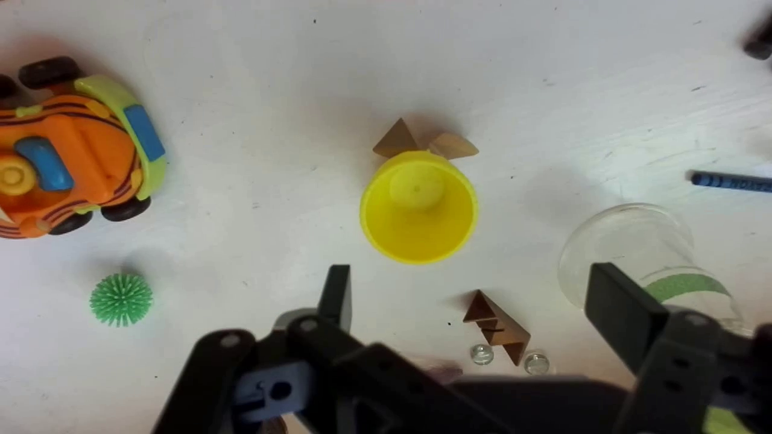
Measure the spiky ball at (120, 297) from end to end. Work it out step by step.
Real span ≈ 3.9 cm
Edges: (105, 277), (138, 321)
Span in pixels = √((138 - 105)² + (321 - 277)²) = 55 px
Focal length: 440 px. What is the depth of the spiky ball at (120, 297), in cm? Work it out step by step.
Distance = focal length × real span / span in pixels = 440 × 3.9 / 55 = 31.2 cm
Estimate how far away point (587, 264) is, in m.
0.32
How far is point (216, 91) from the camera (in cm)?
27.3
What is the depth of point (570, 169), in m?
0.29
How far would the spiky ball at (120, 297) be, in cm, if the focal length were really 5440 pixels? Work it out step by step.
Distance = focal length × real span / span in pixels = 5440 × 3.9 / 55 = 385.7 cm
